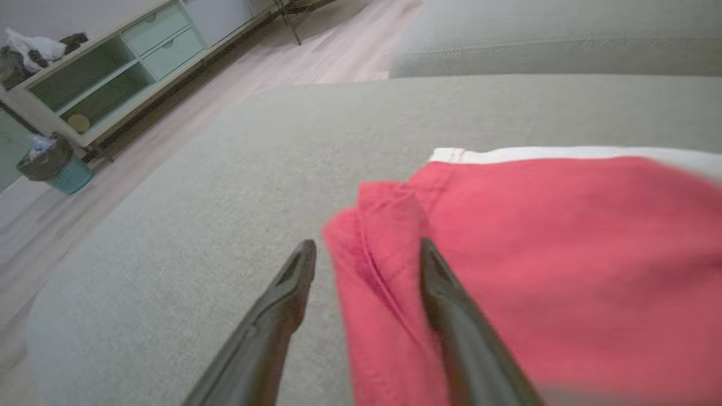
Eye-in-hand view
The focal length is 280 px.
Give an estimate of the distance between the point at (538, 87) and the point at (326, 300). [inches] Leave out the unit. -> 9.9
Between the point at (259, 21) and the point at (69, 334), what's closest to the camera? -> point at (69, 334)
Find the depth of the point at (211, 83). [inches] Leave out the unit. -> 74.7
Tell me whether the point at (326, 300) is closer to the camera than the point at (368, 91). Answer yes or no. -> Yes.
How far back from the lens is the point at (207, 354)? [inches] Leave out the unit. -> 6.9
Depth to the point at (538, 87), please. [inches] Leave out the unit. -> 9.3
